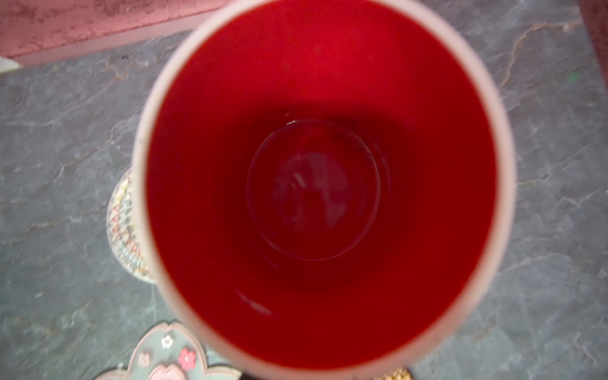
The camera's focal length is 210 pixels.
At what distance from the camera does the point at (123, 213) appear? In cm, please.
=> 18.8
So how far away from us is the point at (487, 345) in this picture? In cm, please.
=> 16.6
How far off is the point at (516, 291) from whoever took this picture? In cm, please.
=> 16.9
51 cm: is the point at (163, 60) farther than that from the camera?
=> no
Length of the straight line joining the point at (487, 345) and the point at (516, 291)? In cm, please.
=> 4.6
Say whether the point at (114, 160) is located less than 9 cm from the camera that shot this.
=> no
